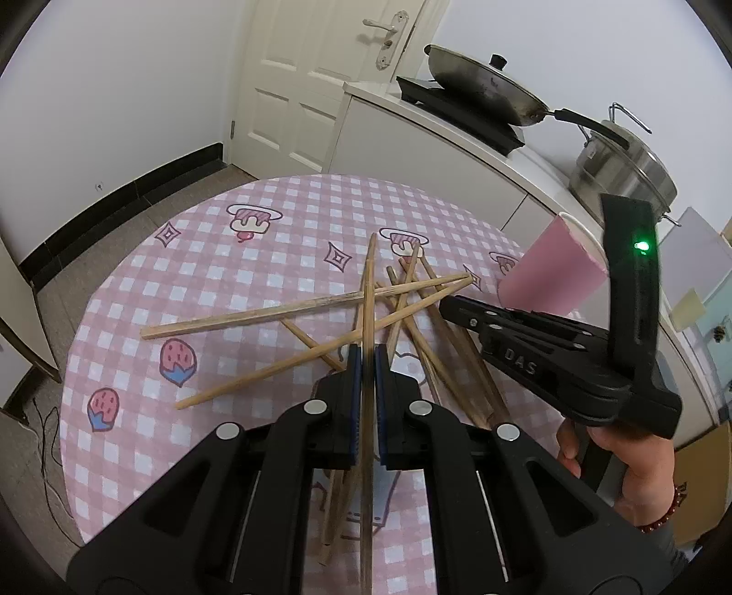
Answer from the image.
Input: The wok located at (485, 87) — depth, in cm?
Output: About 43.1 centimetres.
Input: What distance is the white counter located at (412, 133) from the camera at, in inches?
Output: It's 18.0 inches away.
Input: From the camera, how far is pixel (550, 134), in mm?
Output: The depth is 680 millimetres.
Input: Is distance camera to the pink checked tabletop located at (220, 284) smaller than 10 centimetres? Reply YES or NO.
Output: NO
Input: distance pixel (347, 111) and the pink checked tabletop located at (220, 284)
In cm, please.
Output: ~45.6 centimetres
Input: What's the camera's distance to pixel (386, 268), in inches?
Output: Roughly 9.9 inches.
